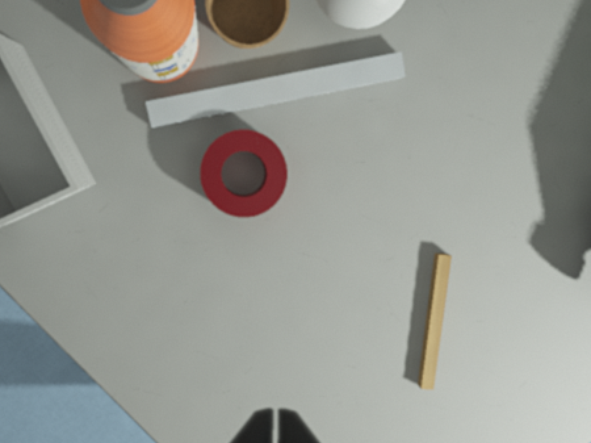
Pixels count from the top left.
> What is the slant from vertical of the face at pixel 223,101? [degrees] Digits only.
90
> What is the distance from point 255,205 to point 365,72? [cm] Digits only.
12.3
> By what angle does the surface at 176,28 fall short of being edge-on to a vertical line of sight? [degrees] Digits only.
23
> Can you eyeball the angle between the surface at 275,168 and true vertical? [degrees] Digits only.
90
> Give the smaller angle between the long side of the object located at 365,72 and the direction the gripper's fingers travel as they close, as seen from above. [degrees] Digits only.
12
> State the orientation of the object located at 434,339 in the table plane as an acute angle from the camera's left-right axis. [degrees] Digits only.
85
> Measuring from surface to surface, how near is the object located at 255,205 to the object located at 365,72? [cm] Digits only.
1.3
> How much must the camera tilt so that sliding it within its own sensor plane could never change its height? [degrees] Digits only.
12
